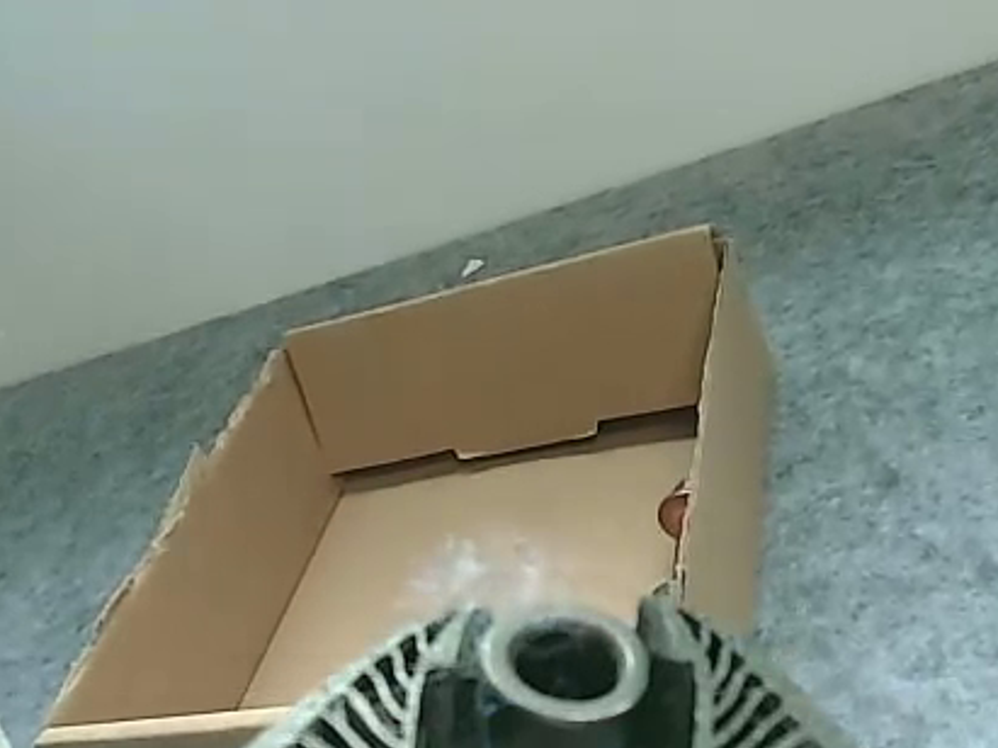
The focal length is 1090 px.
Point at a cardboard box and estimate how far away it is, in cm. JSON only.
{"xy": [482, 443], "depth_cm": 34.6}
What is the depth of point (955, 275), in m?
0.331
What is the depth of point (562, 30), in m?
0.429
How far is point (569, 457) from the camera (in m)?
0.336
